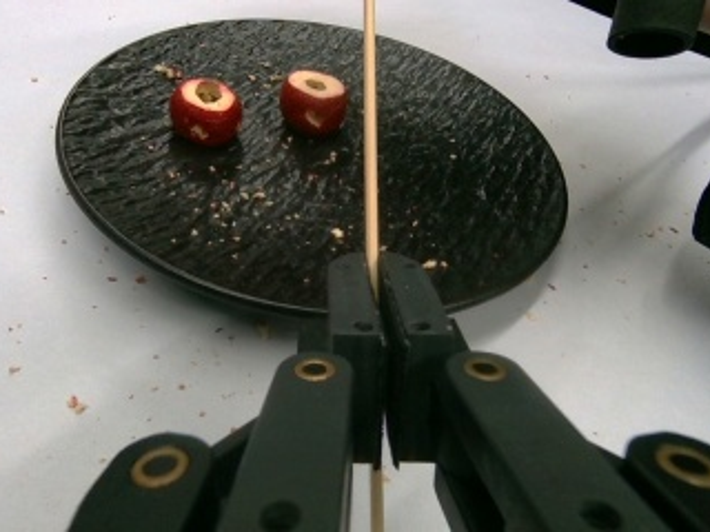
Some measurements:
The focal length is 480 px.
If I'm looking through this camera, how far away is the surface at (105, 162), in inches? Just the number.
6.6

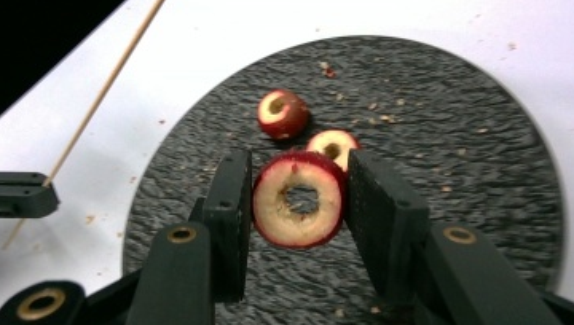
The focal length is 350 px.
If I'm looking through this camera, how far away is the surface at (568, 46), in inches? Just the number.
7.2

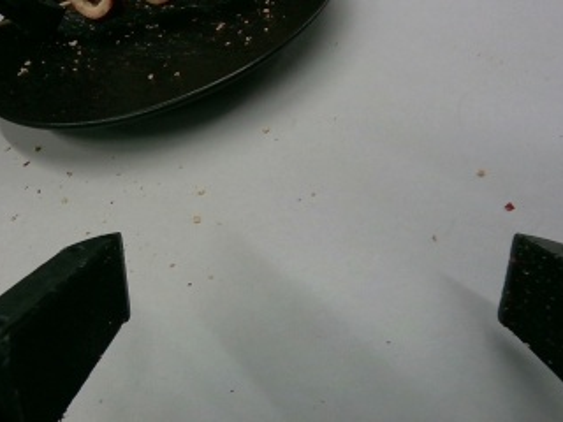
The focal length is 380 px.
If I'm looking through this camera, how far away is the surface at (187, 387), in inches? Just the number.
4.3

